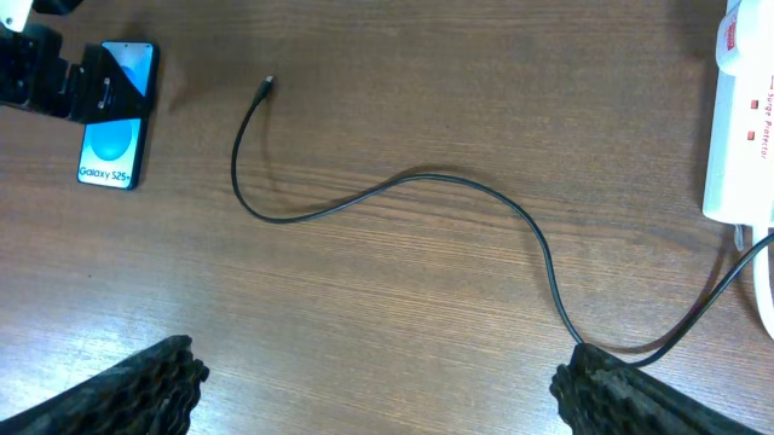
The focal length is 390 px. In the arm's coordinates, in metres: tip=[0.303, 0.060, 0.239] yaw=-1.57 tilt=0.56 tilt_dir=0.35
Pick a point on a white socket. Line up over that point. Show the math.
White socket: at (739, 115)
Going straight down, the gripper lands at: (445, 283)
Offset right in the image: about 0.210 m
Offset up in the image: about 0.126 m
Image right, in the arm's axes = (cos(yaw), sin(yaw)) = (cos(-1.57), sin(-1.57)) = (0.001, -1.000)
Image up, in the arm's axes = (-sin(yaw), cos(yaw)) = (1.000, 0.001)
Move = offset right * image right + offset up * image up = 0.210 * (0.001, -1.000) + 0.126 * (1.000, 0.001) = (0.126, -0.210) m
Goal = tip + move = (0.303, 0.060) + (0.126, -0.210) = (0.429, -0.150) m
Length of the move = sqrt(0.126^2 + (-0.210)^2) = 0.245 m
Lined up before moving (within 0.02 m)? 0.245 >= 0.02, so no
